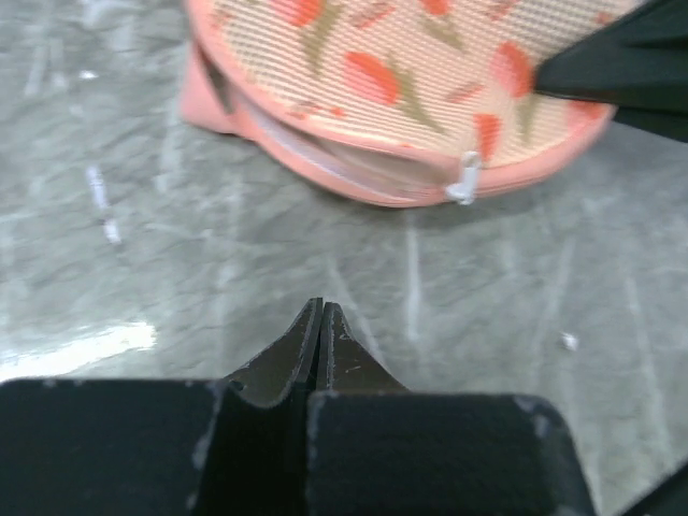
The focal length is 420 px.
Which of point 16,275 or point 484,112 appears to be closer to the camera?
point 16,275

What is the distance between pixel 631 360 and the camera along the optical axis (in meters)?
0.206

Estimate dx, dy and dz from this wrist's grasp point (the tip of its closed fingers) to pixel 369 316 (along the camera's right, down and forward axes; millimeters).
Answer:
(17, 6, 27)

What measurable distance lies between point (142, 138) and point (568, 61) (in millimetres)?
186

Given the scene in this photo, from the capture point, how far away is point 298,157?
170 mm

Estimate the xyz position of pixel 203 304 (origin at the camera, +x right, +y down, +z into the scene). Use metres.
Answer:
(-0.052, 0.017, 0.159)

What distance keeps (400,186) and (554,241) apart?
97 millimetres

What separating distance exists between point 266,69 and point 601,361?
201 millimetres

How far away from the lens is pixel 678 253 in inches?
9.35

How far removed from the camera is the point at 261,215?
0.176 metres

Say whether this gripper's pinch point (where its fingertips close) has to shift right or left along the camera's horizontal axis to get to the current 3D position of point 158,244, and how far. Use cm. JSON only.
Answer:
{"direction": "left", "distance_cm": 6.5}

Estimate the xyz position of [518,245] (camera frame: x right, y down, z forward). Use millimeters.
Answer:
(87, -8, 208)

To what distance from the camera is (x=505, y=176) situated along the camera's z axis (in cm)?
17.7

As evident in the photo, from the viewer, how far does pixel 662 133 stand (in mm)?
184

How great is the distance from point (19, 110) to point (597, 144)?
11.35 inches

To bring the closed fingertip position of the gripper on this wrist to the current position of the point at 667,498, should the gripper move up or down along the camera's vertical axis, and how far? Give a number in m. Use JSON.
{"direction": "down", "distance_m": 0.090}

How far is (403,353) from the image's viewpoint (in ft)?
0.575

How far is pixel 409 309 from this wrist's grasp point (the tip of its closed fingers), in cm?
4.8

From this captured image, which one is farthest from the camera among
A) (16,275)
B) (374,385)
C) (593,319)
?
(593,319)

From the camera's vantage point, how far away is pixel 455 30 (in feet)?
0.621

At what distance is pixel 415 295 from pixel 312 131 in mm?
82

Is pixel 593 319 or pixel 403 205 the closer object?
pixel 403 205

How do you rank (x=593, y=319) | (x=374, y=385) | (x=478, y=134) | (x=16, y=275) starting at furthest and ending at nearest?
(x=593, y=319)
(x=478, y=134)
(x=16, y=275)
(x=374, y=385)

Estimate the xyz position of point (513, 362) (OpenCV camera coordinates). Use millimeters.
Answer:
(77, 46, 188)

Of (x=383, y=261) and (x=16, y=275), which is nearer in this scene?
(x=16, y=275)

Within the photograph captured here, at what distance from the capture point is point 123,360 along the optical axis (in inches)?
5.75

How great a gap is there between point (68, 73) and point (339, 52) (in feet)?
0.366
